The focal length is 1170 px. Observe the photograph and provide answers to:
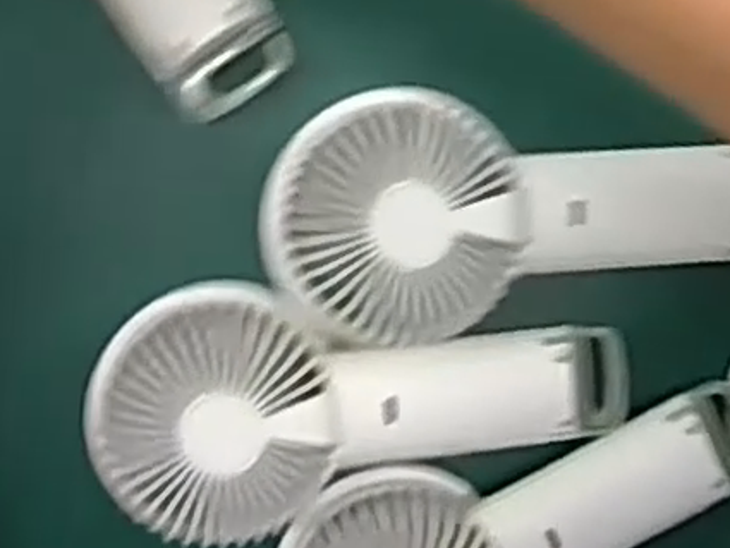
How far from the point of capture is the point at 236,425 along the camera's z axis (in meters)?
0.38

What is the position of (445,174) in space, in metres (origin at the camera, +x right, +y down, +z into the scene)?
(0.026, -0.032, 0.386)

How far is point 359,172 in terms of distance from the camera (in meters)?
0.38

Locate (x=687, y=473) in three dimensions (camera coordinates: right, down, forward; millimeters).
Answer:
(114, 70, 409)

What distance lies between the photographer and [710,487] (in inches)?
16.14

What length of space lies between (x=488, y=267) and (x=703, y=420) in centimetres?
9.8

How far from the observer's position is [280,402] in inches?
15.24

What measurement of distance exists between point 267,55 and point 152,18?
41 mm

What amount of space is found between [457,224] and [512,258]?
0.02 metres

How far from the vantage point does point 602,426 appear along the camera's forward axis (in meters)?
0.42

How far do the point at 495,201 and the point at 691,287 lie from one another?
91mm

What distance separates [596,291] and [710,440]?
66mm

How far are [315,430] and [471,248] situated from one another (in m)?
0.08

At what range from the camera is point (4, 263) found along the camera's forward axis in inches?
17.89

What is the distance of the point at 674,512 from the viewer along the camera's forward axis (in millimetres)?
410

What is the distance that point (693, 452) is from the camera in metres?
0.41

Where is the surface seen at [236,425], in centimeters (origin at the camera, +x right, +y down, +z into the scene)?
(-4.2, 5.0, 38.2)

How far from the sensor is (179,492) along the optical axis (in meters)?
0.39
